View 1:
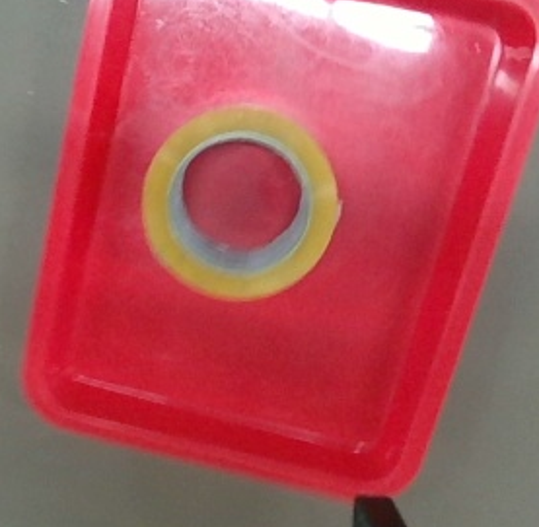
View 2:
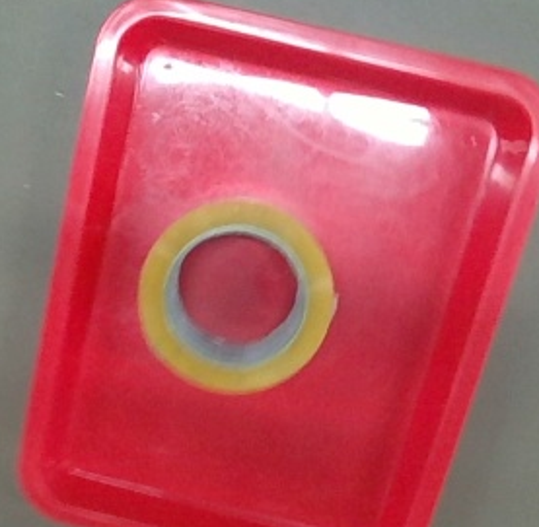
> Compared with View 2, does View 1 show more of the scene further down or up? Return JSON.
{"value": "down"}
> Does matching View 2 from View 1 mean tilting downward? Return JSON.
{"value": "no"}
